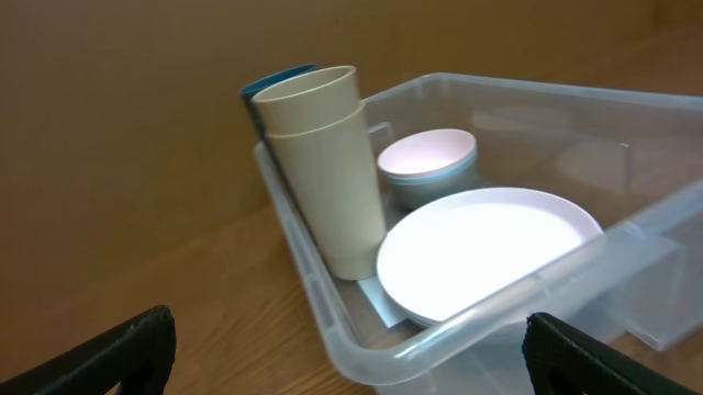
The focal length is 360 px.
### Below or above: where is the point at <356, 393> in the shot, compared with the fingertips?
below

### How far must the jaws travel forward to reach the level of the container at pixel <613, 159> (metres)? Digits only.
0.210

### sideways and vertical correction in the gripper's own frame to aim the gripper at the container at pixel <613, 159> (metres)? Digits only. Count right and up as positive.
[0.218, -0.028]

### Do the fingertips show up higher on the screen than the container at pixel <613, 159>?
no

